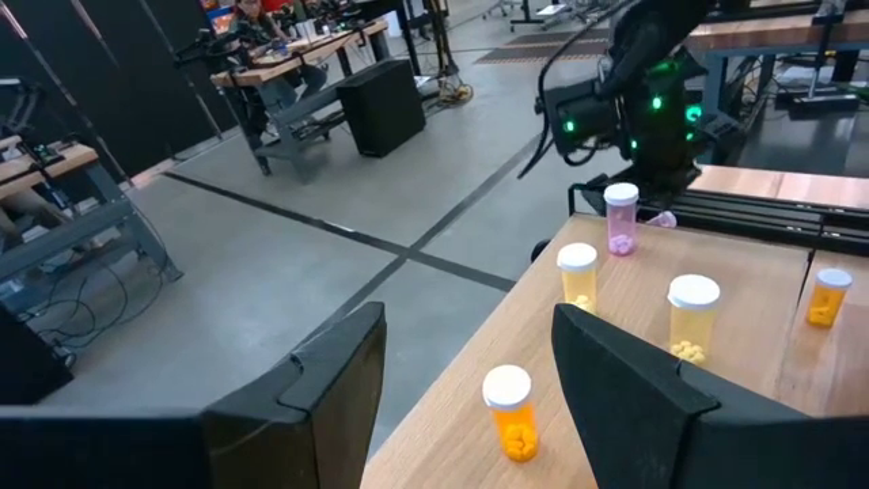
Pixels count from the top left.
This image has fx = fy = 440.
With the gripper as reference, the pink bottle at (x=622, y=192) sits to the right.
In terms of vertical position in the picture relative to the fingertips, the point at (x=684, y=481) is further down.
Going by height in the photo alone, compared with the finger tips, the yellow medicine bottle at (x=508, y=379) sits lower.
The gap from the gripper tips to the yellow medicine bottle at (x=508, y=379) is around 14.5 cm.
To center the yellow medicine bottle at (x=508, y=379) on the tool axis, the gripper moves 2.9 cm right and 9.5 cm down.
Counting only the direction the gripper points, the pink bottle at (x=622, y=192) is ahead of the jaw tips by 26.2 cm.
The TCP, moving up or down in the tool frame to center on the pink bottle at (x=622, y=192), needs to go 2.5 cm down.
